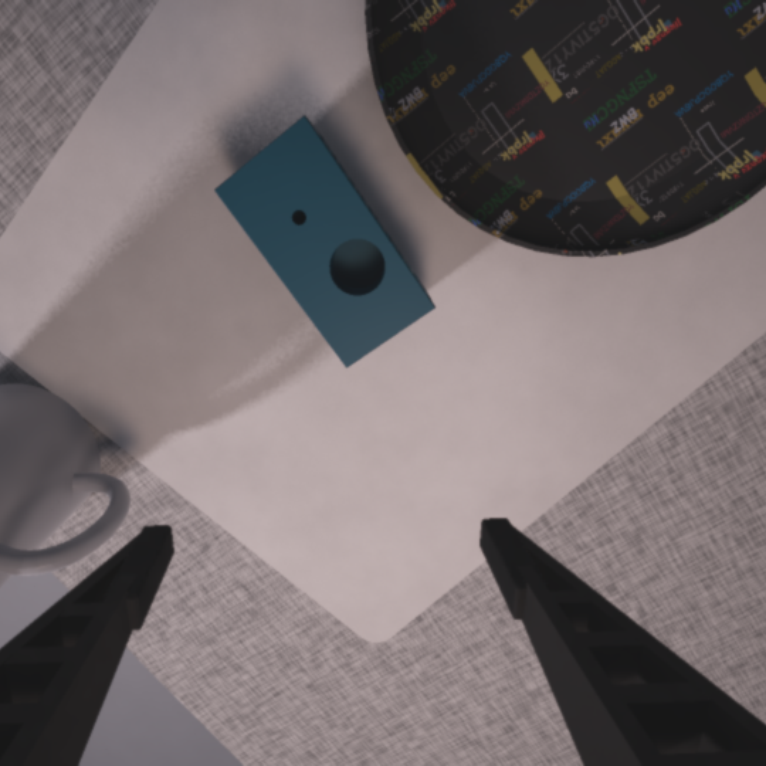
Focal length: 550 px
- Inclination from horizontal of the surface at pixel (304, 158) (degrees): 0
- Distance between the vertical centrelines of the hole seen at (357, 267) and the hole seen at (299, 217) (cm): 3.1
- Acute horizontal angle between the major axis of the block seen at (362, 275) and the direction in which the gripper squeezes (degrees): 54
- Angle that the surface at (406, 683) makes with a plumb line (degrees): 90
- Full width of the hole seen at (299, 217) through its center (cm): 0.6
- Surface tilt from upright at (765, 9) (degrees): 90
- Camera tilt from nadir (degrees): 18
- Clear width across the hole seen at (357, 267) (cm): 2.3
